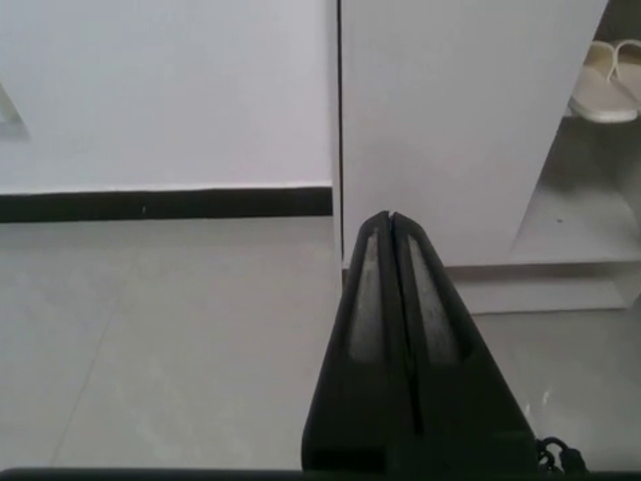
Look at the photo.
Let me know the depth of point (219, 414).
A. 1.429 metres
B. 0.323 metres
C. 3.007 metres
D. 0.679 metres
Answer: D
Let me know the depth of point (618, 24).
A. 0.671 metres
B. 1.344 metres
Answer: A
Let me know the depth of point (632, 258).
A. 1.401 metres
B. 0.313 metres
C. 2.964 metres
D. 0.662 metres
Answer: D
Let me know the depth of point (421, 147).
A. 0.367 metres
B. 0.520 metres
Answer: B
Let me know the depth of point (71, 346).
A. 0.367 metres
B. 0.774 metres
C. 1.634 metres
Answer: B
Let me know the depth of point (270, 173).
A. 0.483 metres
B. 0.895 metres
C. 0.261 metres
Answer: B
